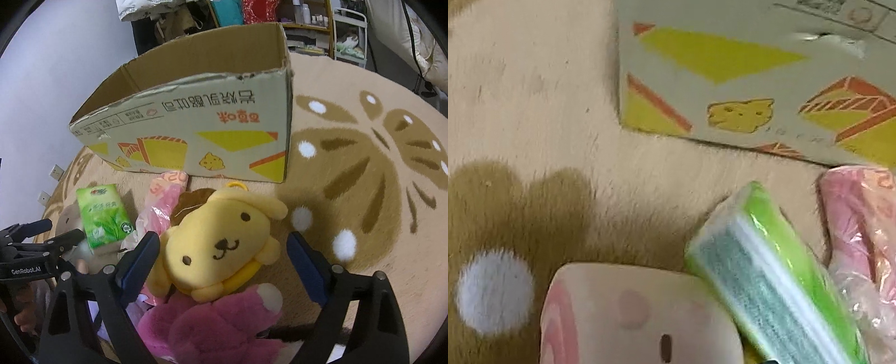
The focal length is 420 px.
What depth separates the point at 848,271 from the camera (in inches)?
6.53

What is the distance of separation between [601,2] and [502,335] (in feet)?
0.65

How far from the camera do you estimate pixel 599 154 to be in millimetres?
188

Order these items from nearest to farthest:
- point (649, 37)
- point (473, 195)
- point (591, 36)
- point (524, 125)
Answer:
point (649, 37) < point (473, 195) < point (524, 125) < point (591, 36)

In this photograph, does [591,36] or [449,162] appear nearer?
[449,162]

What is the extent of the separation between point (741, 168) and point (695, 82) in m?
0.05

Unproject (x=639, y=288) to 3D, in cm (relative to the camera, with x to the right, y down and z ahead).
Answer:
(-0.8, 2.9, 11.0)

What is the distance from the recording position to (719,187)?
0.19 meters

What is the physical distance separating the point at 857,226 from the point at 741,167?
6.1 cm

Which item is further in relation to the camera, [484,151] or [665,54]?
[484,151]

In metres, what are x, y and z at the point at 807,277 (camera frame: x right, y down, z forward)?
(0.041, 0.026, 0.115)

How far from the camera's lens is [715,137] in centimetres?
19.3

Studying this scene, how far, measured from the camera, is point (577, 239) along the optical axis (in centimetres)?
16.7

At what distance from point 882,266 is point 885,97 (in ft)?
0.22

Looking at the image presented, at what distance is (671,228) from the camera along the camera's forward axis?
0.577 ft

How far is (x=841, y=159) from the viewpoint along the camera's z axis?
0.20 metres

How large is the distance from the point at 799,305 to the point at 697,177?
0.09 meters

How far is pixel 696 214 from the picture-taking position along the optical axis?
18.1 cm

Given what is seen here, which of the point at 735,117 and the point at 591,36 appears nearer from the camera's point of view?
the point at 735,117

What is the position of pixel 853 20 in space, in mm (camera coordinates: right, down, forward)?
(61, -53, 118)

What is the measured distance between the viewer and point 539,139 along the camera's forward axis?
0.19 meters

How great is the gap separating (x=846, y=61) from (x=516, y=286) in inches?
5.99

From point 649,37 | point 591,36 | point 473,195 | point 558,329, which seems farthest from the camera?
point 591,36
